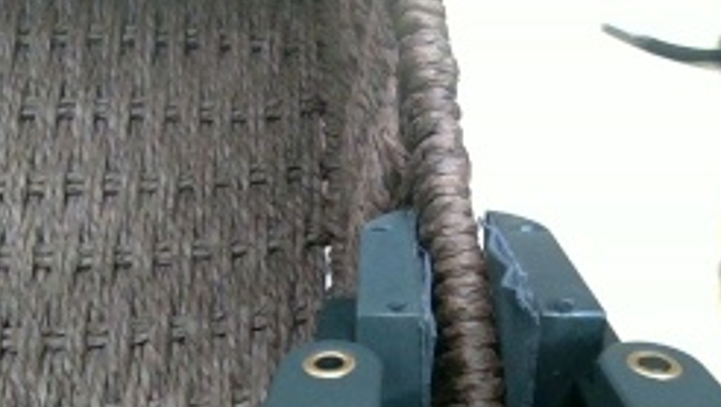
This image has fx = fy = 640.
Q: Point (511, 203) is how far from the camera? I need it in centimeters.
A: approx. 23.3 cm
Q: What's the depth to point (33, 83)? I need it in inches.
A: approx. 8.8 in
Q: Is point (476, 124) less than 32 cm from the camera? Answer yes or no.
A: yes
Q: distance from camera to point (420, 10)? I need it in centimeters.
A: approx. 11.8 cm
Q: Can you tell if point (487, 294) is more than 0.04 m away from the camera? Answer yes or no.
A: yes
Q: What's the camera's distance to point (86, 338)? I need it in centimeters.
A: approx. 19.0 cm
